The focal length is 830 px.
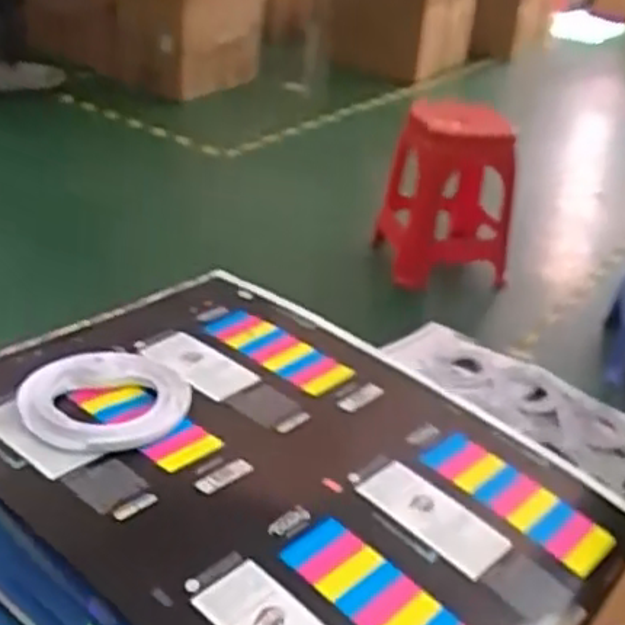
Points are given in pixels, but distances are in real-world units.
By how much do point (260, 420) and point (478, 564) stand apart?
219 millimetres

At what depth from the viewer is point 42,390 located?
27.82 inches

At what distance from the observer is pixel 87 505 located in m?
0.585

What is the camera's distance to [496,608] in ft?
1.843

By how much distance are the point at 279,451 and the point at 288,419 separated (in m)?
0.045

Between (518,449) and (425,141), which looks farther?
(425,141)

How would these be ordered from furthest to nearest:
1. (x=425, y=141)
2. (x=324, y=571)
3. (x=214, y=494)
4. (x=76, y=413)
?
(x=425, y=141) > (x=76, y=413) > (x=214, y=494) > (x=324, y=571)

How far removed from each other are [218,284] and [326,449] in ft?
0.921

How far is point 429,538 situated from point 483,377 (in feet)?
3.534

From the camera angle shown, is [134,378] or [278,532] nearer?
[278,532]

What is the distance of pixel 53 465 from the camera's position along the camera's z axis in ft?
2.038

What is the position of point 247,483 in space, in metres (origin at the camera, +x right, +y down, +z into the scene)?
(-0.050, 0.131, 0.635)

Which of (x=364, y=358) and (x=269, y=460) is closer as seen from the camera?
(x=269, y=460)

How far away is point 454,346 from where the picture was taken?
1743 mm

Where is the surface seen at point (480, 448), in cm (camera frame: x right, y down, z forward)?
(14.1, 11.4, 69.4)

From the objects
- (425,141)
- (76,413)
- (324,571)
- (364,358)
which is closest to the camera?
(324,571)

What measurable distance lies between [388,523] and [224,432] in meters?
0.159

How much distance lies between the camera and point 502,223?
2415 mm

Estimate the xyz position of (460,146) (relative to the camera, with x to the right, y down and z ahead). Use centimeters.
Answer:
(37.6, -42.2, 214.3)

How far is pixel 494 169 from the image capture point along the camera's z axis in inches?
88.41

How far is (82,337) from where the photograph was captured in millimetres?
805

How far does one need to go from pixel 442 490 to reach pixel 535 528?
75 mm

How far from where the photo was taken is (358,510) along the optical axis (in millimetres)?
614
